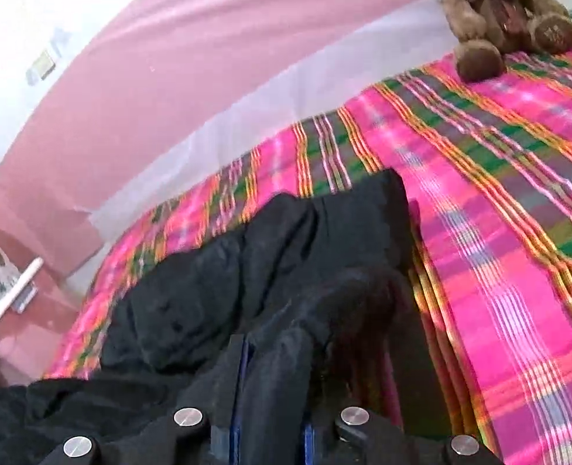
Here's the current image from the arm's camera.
Depth to point column 396, row 438, please. Measure in mm. Number only.
=> 65
Depth-wise, how much farther is point column 293, row 40 than point column 455, row 253 (mm)? Number only.
=> 535
What's the camera's distance to point column 405, row 461 (mm)? Number only.
=> 59
please estimate depth for point column 85, row 149
Measure in mm. Number only.
=> 1092
